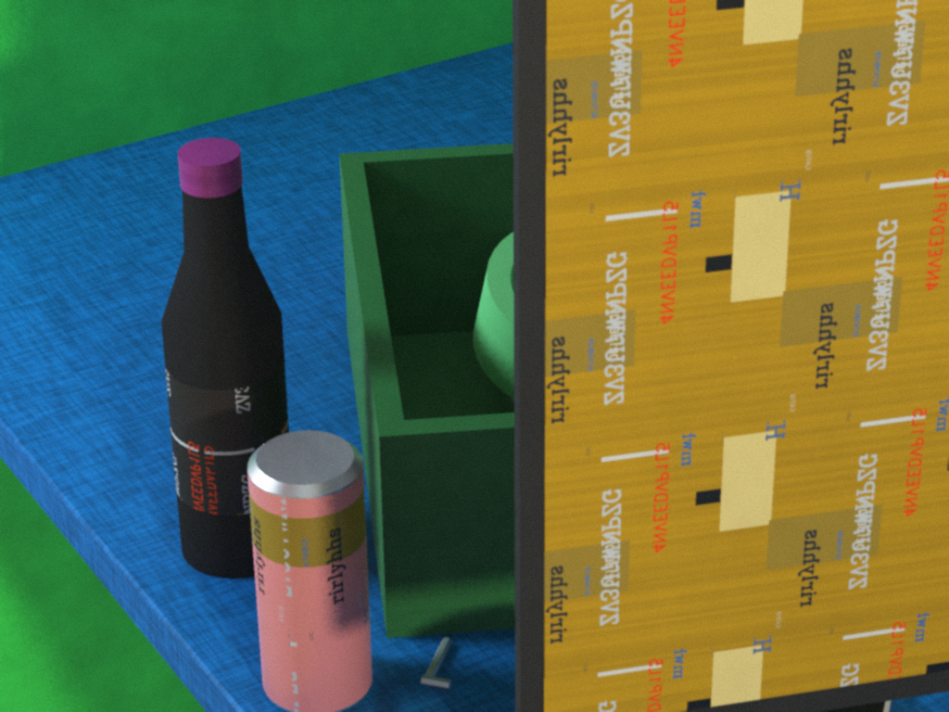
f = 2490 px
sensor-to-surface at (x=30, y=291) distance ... 154.3 cm.
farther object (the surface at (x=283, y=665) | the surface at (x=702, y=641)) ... The surface at (x=283, y=665).
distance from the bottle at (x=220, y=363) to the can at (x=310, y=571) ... 13.2 cm.
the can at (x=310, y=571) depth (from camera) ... 114.0 cm.
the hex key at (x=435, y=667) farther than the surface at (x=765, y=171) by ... 38.6 cm.
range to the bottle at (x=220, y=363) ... 121.7 cm.
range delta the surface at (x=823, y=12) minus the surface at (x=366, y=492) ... -54.9 cm.
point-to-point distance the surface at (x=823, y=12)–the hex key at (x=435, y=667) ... 50.6 cm.
